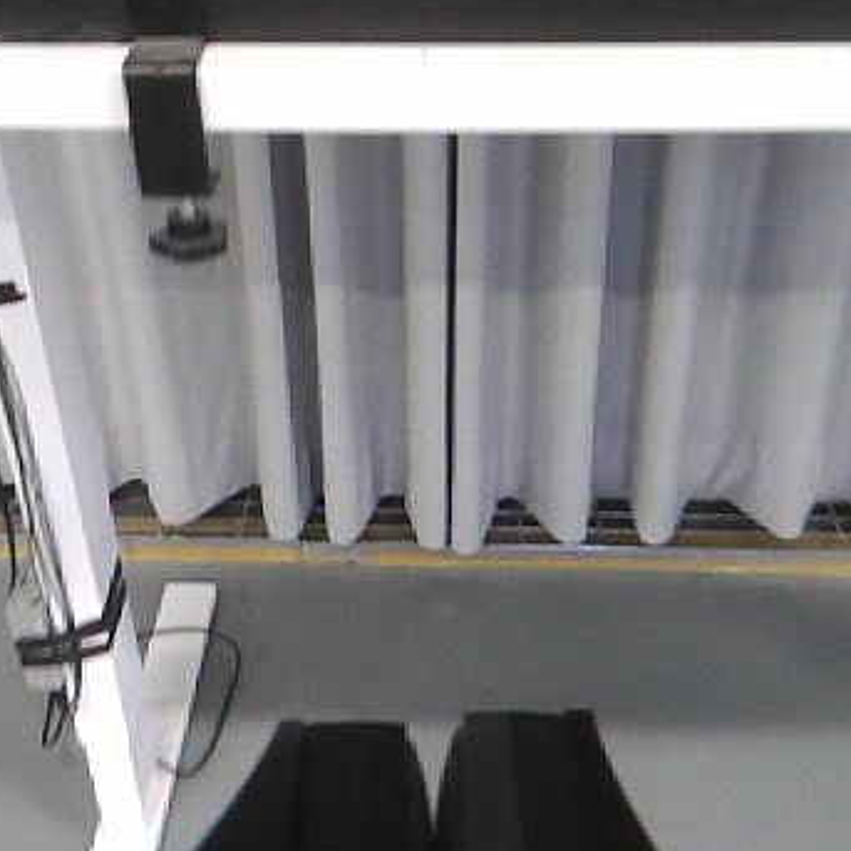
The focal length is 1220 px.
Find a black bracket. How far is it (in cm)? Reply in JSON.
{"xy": [164, 65], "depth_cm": 51.2}
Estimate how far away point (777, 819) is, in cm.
123.3
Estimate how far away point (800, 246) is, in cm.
132.9
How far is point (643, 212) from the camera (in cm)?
131.9
